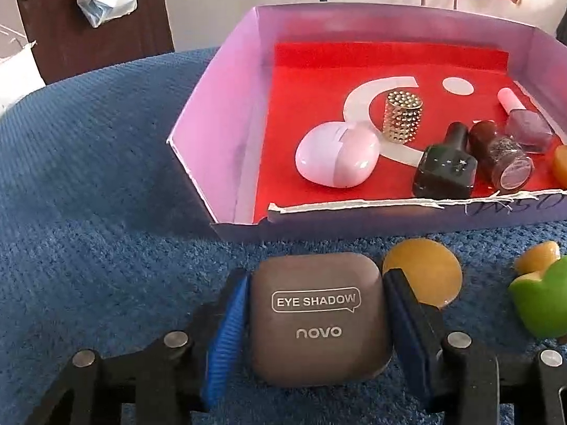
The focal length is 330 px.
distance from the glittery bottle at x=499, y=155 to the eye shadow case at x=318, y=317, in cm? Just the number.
15.2
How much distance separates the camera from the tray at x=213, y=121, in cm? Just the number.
16.6
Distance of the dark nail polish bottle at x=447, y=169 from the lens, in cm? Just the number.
17.2
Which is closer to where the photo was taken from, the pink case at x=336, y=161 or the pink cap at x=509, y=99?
pink case
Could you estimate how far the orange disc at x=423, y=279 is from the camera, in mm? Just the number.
132
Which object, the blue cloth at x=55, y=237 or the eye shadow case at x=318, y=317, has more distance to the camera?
blue cloth
